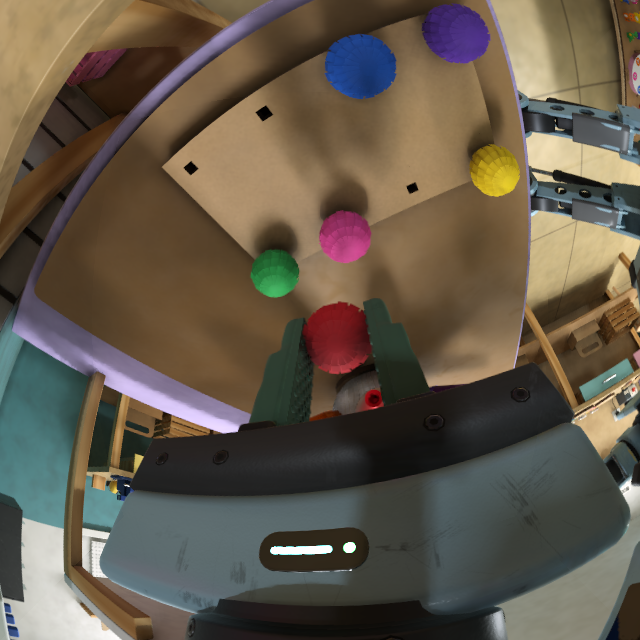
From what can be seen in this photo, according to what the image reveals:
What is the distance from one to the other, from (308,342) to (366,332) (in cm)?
2.7

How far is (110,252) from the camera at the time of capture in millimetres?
197

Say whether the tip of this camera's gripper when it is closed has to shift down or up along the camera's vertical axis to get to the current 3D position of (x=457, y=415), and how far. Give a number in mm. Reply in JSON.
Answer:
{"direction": "down", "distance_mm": 17}

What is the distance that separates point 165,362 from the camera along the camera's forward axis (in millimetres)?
336

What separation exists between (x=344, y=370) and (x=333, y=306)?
3.0 centimetres

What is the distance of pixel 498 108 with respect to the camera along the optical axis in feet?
0.44

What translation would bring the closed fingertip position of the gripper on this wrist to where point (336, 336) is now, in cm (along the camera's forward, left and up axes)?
(-2.8, 0.2, -0.4)

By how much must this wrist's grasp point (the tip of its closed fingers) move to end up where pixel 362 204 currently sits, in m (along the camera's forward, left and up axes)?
(0.030, -0.019, 0.080)

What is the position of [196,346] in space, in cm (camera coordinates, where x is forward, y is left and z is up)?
(31.4, 14.3, -3.1)

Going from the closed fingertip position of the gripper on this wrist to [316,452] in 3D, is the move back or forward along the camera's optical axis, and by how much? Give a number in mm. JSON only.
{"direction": "back", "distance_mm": 95}

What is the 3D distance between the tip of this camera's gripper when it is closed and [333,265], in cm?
10.3

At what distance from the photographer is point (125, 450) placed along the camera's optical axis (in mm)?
1607

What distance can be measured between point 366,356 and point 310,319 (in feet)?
0.10

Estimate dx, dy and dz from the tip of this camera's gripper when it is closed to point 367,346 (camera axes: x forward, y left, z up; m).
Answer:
(-0.022, -0.012, -0.009)

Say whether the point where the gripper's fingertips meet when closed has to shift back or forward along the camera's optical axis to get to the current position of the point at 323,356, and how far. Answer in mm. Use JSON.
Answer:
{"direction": "back", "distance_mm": 25}

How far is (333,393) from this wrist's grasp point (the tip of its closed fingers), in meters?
0.32

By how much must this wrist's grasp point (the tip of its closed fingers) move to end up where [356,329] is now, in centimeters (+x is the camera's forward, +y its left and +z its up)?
(-2.6, -0.6, -0.1)

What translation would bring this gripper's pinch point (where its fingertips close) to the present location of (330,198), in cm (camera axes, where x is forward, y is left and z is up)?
(2.4, 0.3, 8.1)

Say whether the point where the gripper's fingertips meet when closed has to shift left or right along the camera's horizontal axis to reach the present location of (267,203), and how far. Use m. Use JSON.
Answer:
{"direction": "left", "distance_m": 0.043}

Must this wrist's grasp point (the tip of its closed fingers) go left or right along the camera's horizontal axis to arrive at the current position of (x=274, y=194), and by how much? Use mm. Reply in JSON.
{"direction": "left", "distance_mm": 38}
